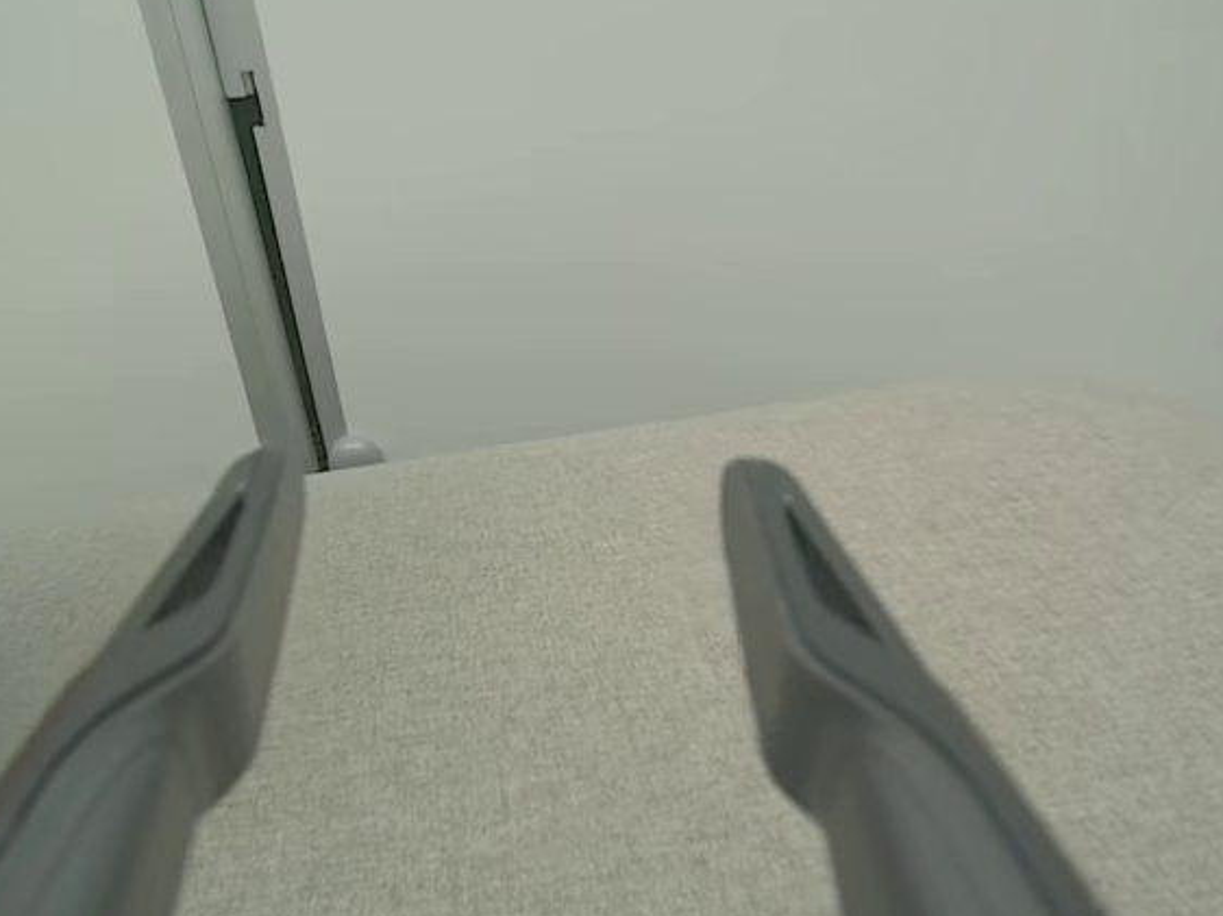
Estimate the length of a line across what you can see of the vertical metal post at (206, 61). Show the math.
Real span ≈ 6.6 cm
Opposite edges: (158, 74), (263, 47)
Apparent span = sqrt((263 - 158)^2 + (74 - 47)^2) = 108 px
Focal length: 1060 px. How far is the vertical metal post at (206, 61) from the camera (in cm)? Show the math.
Distance from the camera = focal length * real span / apparent span = 1060 * 6.6 / 108 = 64.8 cm
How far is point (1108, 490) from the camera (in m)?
0.367
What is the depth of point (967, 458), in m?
0.398
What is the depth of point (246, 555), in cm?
9.0
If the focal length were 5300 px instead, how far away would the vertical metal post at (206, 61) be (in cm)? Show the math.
Distance from the camera = focal length * real span / apparent span = 5300 * 6.6 / 108 = 323.9 cm
